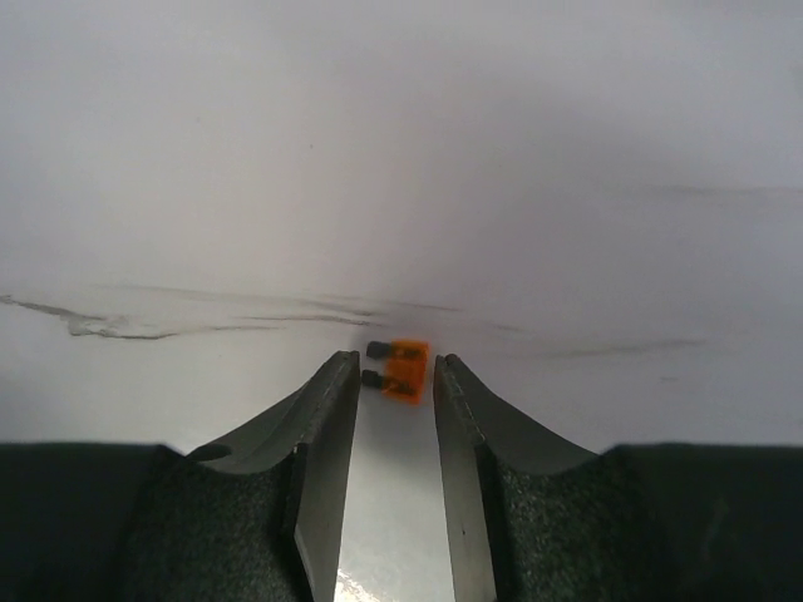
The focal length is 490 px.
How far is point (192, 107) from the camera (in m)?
0.146
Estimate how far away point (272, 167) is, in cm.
14.7
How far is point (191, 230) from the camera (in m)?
0.148
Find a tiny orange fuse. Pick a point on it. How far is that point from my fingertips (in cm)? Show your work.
Where the fingertips would meet: pixel (386, 364), depth ≈ 14.9 cm
Tiny orange fuse: pixel (405, 358), depth ≈ 15.2 cm
Forward = object depth − fingertip depth = 15.2 − 14.9 = 0.3 cm
Right of the fingertips ≈ 0.6 cm
Down from the fingertips ≈ -0.2 cm
Total distance = √(forward² + right² + down²) = √(0.3² + 0.6² + (-0.2)²) = 0.7 cm
